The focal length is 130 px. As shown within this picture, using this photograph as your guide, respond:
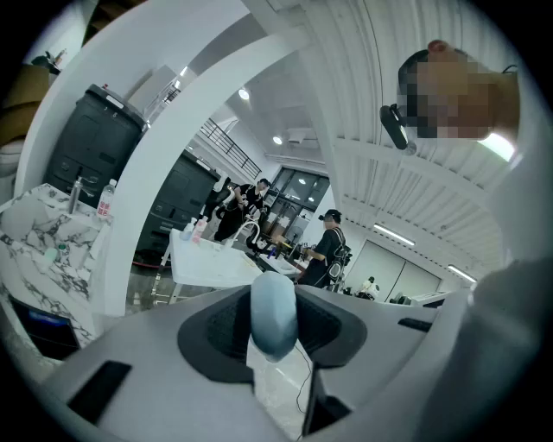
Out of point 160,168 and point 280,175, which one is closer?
point 160,168

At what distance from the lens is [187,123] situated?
0.484m

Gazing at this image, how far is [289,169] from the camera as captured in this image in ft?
22.400

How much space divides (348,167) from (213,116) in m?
6.072

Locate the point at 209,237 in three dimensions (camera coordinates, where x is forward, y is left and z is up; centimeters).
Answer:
(230.3, 123.3, -31.2)

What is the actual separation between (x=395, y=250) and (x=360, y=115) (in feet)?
15.425

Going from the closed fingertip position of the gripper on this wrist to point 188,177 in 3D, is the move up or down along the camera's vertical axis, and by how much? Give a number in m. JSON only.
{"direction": "up", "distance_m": 0.391}

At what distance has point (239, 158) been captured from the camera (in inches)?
240.86

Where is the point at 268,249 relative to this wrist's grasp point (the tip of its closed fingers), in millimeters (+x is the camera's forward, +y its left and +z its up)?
(2162, 124, -438)

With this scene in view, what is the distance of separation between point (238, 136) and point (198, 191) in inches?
242.84

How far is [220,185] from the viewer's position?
1.590 m

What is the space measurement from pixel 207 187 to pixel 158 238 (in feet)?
1.944

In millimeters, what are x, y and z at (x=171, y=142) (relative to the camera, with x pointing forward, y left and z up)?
(478, 504, 389)

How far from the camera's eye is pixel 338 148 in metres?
1.802

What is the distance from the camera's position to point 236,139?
18.347 ft

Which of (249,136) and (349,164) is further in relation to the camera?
(249,136)

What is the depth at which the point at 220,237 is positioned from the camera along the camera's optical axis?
231.0 cm

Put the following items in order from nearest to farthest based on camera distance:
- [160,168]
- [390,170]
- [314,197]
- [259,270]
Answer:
[160,168] < [259,270] < [390,170] < [314,197]

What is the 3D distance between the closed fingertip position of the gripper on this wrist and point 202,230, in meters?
0.882

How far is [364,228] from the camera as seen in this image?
14.298ft

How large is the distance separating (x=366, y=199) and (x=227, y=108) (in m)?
6.682

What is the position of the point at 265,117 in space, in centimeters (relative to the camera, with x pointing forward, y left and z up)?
(497.4, 41.3, 469.6)

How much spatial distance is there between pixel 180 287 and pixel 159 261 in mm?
601

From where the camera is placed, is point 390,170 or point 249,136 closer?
point 390,170

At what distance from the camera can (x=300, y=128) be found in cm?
478.9

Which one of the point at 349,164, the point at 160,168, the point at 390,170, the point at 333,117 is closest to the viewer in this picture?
the point at 160,168

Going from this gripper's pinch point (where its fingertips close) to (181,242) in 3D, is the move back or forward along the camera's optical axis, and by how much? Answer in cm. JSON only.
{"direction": "forward", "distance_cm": 60.9}
